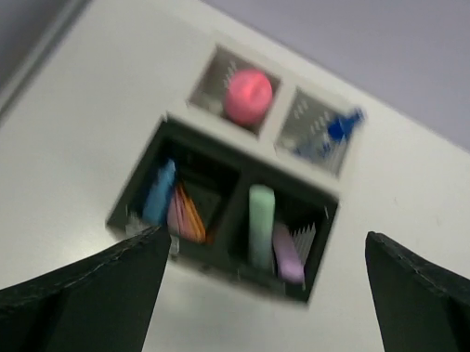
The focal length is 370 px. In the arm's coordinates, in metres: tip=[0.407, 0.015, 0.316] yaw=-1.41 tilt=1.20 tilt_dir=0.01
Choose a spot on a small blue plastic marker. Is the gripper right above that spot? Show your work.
Small blue plastic marker: pixel (161, 192)
Spot straight below the gripper: (185, 281)
Gap right in the picture ≈ -0.038 m
Gap up in the picture ≈ 0.081 m
Picture right, in the arm's axes = (cos(yaw), sin(yaw)) = (cos(-1.41), sin(-1.41)) = (0.160, -0.987)
Picture up, in the arm's axes = (-sin(yaw), cos(yaw)) = (0.987, 0.160)
Move = gap right * picture right + gap up * picture up = -0.038 * (0.160, -0.987) + 0.081 * (0.987, 0.160) = (0.074, 0.050) m
New position = tip + move = (0.407, 0.015) + (0.074, 0.050) = (0.481, 0.065) m
Length of the move = sqrt(0.074^2 + 0.050^2) = 0.089 m
Lined up (within 0.02 m)? 0.089 >= 0.02, so no
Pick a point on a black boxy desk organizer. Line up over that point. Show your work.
Black boxy desk organizer: pixel (218, 175)
Spot straight below the gripper: (185, 281)
Gap right in the picture ≈ 0.018 m
Gap up in the picture ≈ 0.103 m
Picture right, in the arm's axes = (cos(yaw), sin(yaw)) = (cos(-1.41), sin(-1.41)) = (0.160, -0.987)
Picture up, in the arm's axes = (-sin(yaw), cos(yaw)) = (0.987, 0.160)
Move = gap right * picture right + gap up * picture up = 0.018 * (0.160, -0.987) + 0.103 * (0.987, 0.160) = (0.105, -0.001) m
New position = tip + move = (0.407, 0.015) + (0.105, -0.001) = (0.512, 0.014) m
Length of the move = sqrt(0.105^2 + (-0.001)^2) = 0.105 m
Lined up already (within 0.02 m)? 0.105 >= 0.02, so no
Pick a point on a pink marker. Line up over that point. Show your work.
Pink marker: pixel (291, 267)
Spot straight below the gripper: (185, 281)
Gap right in the picture ≈ 0.080 m
Gap up in the picture ≈ 0.006 m
Picture right, in the arm's axes = (cos(yaw), sin(yaw)) = (cos(-1.41), sin(-1.41)) = (0.160, -0.987)
Picture up, in the arm's axes = (-sin(yaw), cos(yaw)) = (0.987, 0.160)
Move = gap right * picture right + gap up * picture up = 0.080 * (0.160, -0.987) + 0.006 * (0.987, 0.160) = (0.019, -0.078) m
New position = tip + move = (0.407, 0.015) + (0.019, -0.078) = (0.426, -0.063) m
Length of the move = sqrt(0.019^2 + (-0.078)^2) = 0.080 m
Lined up already (within 0.02 m)? 0.080 >= 0.02, so no
